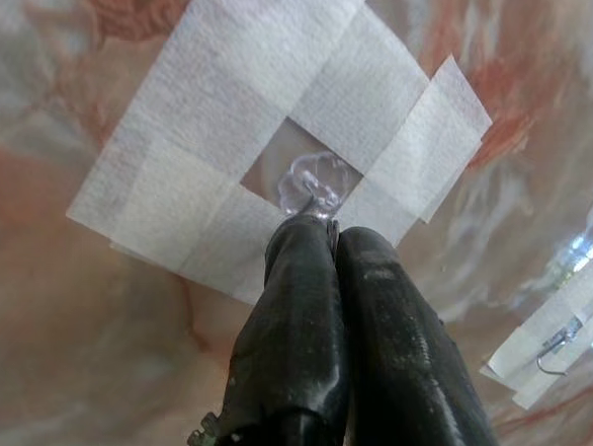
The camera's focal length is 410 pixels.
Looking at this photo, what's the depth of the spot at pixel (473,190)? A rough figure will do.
0.15 metres.
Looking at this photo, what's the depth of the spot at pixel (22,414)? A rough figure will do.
0.12 metres.
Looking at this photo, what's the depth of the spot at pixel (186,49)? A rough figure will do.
0.09 metres.
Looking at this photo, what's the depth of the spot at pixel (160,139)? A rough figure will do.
0.10 metres.
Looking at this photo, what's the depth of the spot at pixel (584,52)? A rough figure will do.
0.14 metres.
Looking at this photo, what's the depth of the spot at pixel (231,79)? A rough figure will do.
0.10 metres.
